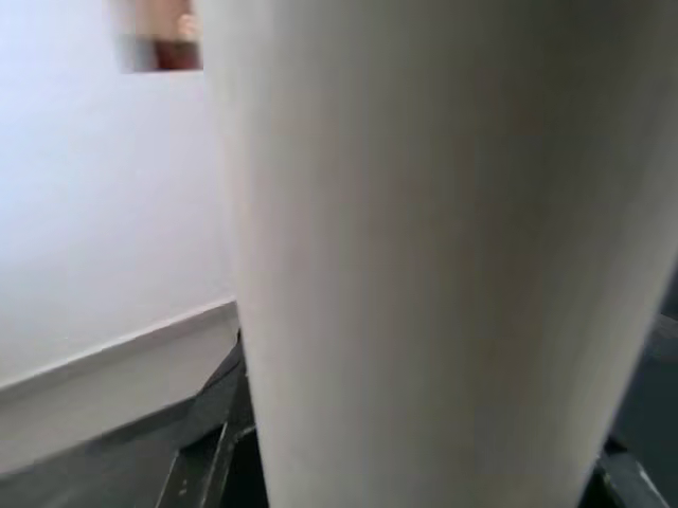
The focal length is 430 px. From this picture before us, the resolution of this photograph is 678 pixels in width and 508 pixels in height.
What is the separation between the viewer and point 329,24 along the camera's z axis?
4.1cm

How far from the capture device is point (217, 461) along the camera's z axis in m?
0.062

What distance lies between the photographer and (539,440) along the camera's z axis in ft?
0.186

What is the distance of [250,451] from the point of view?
6.5 centimetres

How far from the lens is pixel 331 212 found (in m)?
0.047

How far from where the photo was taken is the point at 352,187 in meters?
0.045

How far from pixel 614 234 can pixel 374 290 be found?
0.026 m

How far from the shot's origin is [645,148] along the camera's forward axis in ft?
0.141

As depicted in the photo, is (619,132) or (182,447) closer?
(619,132)

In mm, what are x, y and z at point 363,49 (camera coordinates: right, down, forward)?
(2, -19, 41)

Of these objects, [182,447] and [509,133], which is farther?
[182,447]

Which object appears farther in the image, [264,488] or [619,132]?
[264,488]

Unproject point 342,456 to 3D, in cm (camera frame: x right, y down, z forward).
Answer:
(0.0, 2.9, 6.0)

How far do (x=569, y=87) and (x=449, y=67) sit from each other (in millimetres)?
11

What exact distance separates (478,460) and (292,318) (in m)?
0.031

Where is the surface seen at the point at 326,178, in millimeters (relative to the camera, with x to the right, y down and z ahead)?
(-2, -7, 46)

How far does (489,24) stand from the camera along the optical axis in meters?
0.038

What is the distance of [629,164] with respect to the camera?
43 millimetres

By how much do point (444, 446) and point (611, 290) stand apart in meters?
0.028

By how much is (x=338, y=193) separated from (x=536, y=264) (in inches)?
0.88
